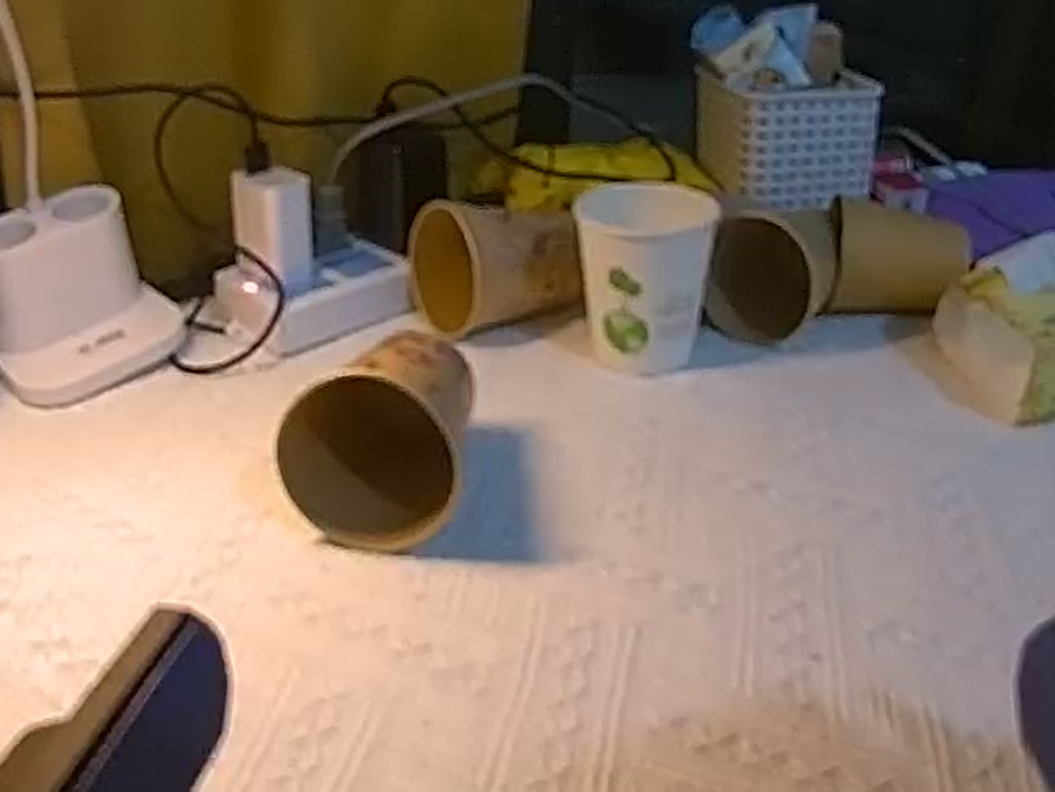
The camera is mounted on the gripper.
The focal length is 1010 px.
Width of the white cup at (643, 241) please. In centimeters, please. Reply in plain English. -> Maybe 6.0 cm.
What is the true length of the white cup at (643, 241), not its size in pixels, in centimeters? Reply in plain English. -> Probably 9.6 cm.
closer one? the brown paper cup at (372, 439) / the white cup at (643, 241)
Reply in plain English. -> Looks like the brown paper cup.
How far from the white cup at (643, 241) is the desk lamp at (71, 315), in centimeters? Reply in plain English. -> Straight line: 30.1 cm.
